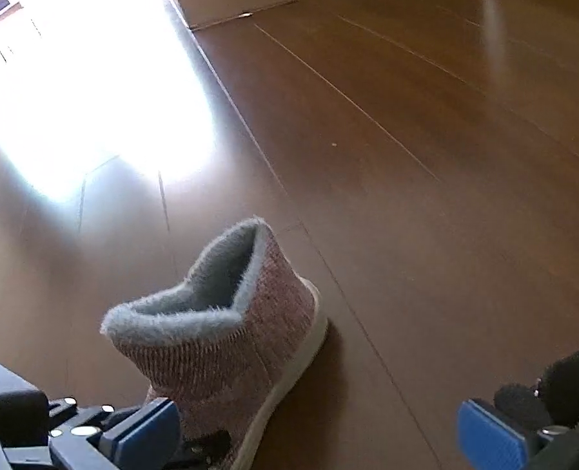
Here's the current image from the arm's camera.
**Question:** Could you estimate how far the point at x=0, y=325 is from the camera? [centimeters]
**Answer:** 51.3 cm

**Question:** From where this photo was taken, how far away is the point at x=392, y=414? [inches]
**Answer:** 11.1 in

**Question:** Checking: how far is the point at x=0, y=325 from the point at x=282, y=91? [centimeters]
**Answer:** 49.3 cm

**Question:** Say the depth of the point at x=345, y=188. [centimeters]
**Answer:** 45.8 cm

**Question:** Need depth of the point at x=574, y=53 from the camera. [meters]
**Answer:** 0.528 m

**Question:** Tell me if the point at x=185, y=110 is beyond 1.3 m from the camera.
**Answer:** no

